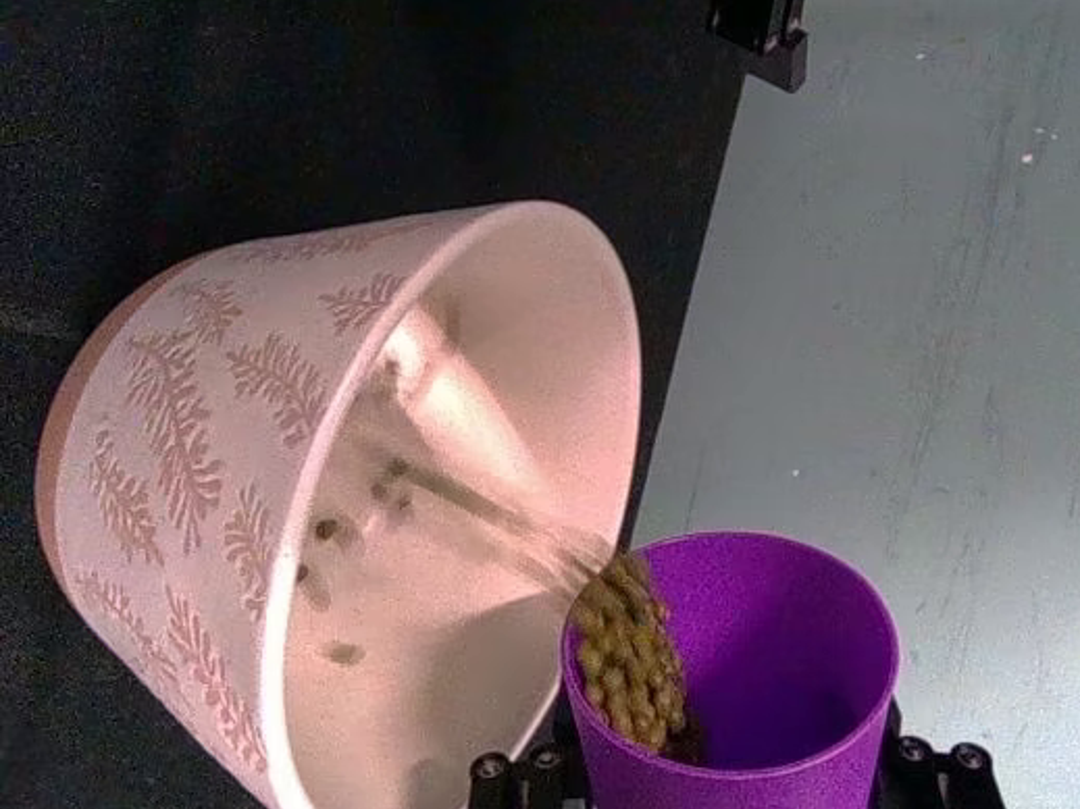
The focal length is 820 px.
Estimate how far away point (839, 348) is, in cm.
75.9
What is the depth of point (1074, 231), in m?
0.712
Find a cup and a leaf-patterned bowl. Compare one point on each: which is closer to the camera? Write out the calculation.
Cup: at (733, 695), depth ≈ 16.4 cm
Leaf-patterned bowl: at (188, 416), depth ≈ 12.8 cm
Comparison: 12.8 < 16.4
Closer to the camera: leaf-patterned bowl
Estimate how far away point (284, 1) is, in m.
0.183
